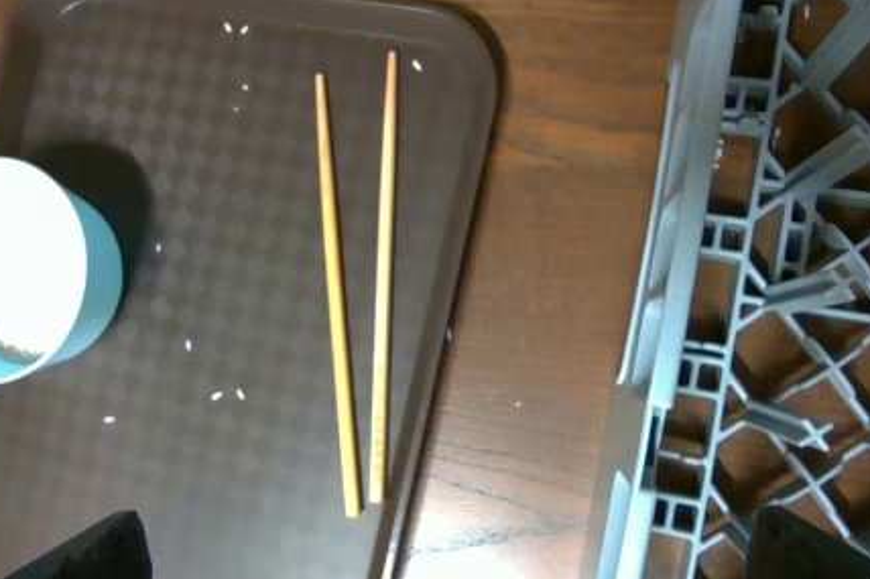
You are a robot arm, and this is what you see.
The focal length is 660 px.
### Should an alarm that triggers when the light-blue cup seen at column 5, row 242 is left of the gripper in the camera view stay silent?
no

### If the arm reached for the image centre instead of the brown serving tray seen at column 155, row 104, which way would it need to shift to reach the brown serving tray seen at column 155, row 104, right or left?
left

